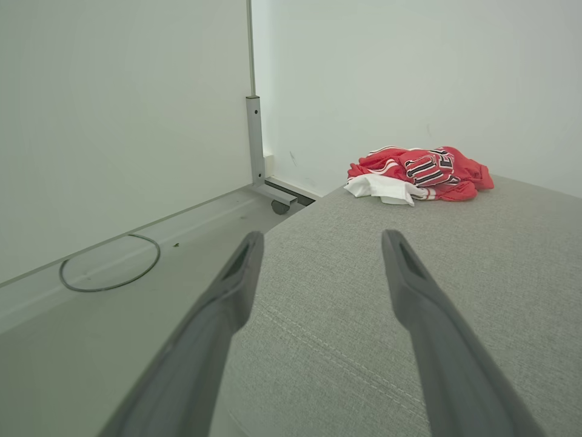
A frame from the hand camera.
- Give the depth of pixel (359,93) relative to the camera. Give it in inches.
= 32.8
- Compute the depth of pixel (575,319) in camera coordinates. Give it in inches.
= 8.8
- How much distance separates the camera from pixel (125,187)? Give it in inches.
= 30.9
- I want to know how far pixel (170,28) is from pixel (575,319). Give it in inches.
= 36.1
- Give the depth of pixel (313,318) relative to the camera. Give it in inches.
= 10.7
- How far back from the lens is pixel (170,28)? Give it in inches.
= 28.9
- In this picture, how far from the camera is pixel (91,278)? Give it in inches.
= 31.5
